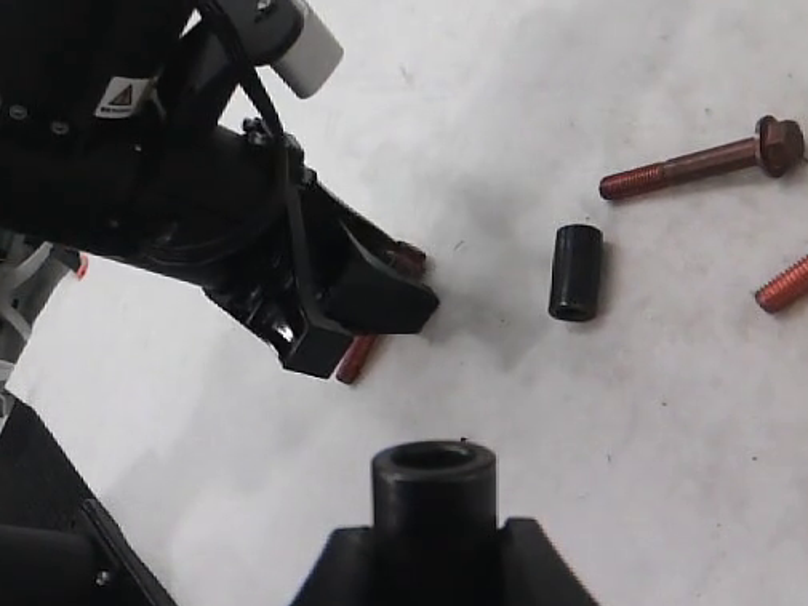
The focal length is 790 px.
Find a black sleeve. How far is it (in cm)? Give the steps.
Position in the image: (432, 595)
Opposite edges: (378, 577), (499, 574)
Apparent span = sqrt((499 - 378)^2 + (577 - 574)^2) = 121 px
Physical span ≈ 1.7 cm
Depth = focal length * physical span / apparent span = 790 * 1.7 / 121 = 11.1 cm
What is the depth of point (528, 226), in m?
0.306
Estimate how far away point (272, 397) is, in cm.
40.0
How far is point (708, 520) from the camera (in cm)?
22.8
